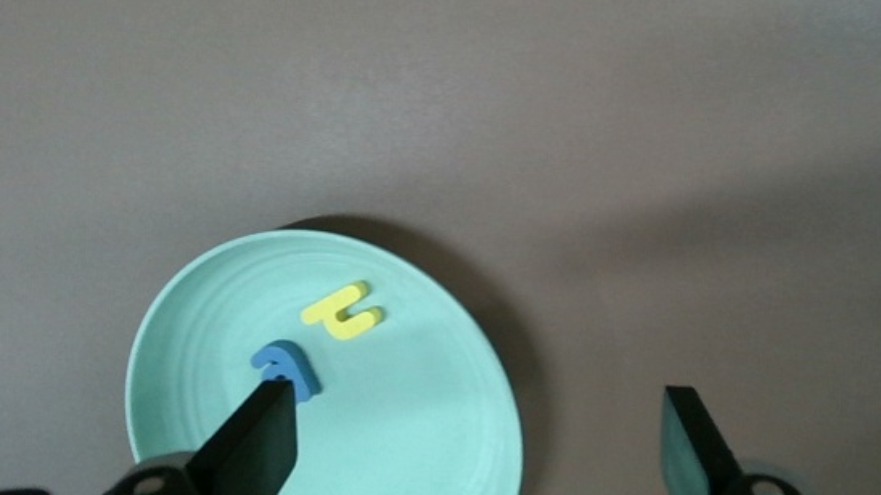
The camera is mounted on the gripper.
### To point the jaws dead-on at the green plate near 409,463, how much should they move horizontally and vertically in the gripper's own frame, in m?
0.045 m left; 0.092 m down

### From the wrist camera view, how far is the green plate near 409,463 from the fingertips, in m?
0.172 m

